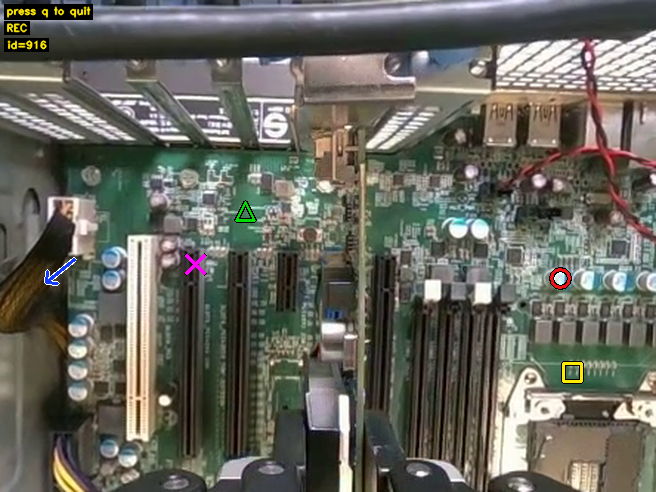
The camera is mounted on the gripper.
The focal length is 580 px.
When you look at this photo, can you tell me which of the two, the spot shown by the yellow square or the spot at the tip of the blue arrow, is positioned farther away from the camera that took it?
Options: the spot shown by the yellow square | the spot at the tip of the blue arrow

the spot shown by the yellow square

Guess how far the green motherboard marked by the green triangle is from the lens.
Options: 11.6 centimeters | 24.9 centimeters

24.9 centimeters

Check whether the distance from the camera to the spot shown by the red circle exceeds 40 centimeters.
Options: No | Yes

No

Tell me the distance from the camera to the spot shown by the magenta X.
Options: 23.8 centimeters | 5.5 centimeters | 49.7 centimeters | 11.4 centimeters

23.8 centimeters

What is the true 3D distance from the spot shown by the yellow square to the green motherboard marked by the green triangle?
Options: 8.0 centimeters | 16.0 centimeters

16.0 centimeters

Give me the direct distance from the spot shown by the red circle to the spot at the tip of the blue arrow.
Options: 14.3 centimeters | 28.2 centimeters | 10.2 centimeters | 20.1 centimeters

20.1 centimeters

